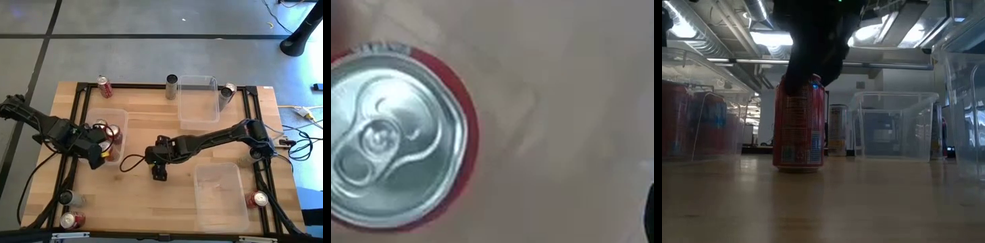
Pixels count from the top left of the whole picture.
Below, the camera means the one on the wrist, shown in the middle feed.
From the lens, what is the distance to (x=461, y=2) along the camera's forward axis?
0.282m

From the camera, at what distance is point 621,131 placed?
29.8 centimetres

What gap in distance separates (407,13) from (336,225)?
12.4cm

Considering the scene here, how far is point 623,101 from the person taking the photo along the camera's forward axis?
29.8 cm

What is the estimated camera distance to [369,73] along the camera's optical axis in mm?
158

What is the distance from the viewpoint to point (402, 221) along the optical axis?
15.9 centimetres

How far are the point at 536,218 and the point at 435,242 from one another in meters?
0.057

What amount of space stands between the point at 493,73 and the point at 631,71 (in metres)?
0.076

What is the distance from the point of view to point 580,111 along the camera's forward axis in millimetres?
294

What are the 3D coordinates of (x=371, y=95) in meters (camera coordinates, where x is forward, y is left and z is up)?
(0.158, 0.039, 0.008)

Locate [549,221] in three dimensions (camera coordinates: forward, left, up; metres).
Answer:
(0.293, -0.030, -0.055)

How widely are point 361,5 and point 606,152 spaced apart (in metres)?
0.157

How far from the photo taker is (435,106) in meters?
0.160

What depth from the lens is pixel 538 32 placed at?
0.289m

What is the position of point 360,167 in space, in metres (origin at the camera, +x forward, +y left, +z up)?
(0.157, 0.042, -0.015)

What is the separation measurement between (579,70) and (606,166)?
55mm

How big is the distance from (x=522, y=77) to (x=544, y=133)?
33 millimetres

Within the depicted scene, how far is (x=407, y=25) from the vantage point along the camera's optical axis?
27.7 cm
